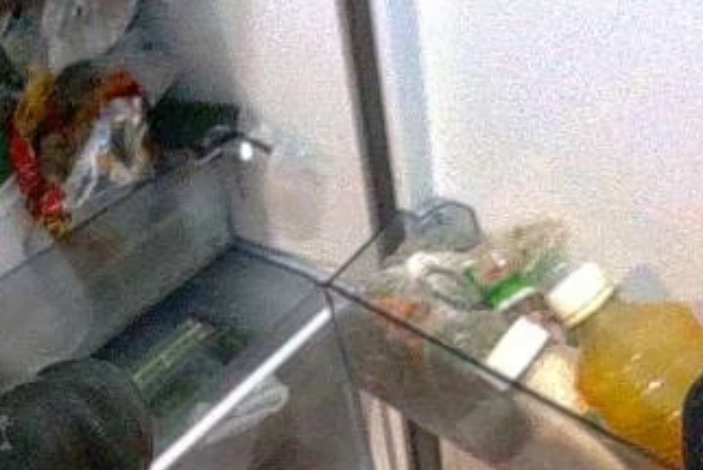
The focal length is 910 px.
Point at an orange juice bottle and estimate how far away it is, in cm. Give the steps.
Position in the image: (645, 353)
Edges: (598, 414), (649, 305)
Size in pixels = sqrt((649 - 598)^2 + (414 - 305)^2) = 120 px
True size: about 5.8 cm
Depth = focal length * true size / size in pixels = 910 * 5.8 / 120 = 44.0 cm
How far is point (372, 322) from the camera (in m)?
0.56
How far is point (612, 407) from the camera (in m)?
0.43
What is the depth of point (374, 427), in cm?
86.8
